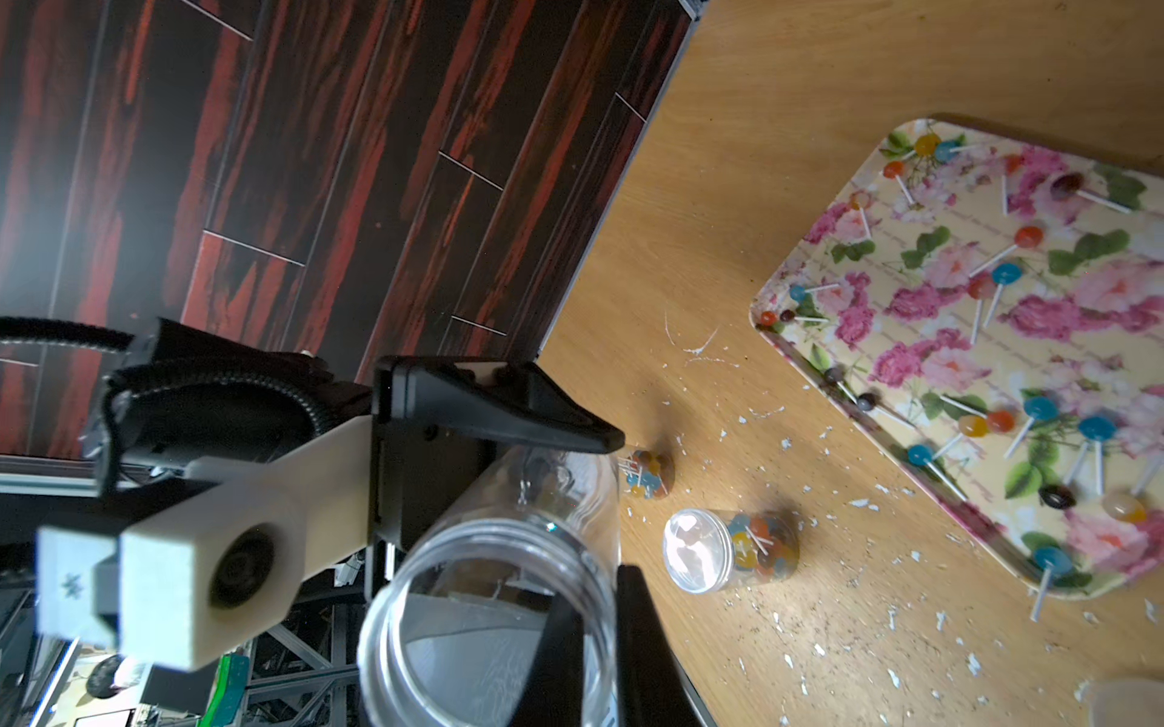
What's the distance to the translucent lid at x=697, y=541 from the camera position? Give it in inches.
About 11.9in.
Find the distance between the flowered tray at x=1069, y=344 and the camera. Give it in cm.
Roughly 26.0cm from the viewpoint.
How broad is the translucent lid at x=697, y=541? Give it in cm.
Close to 5.1cm.
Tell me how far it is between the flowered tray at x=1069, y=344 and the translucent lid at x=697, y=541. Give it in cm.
Approximately 26.8cm.
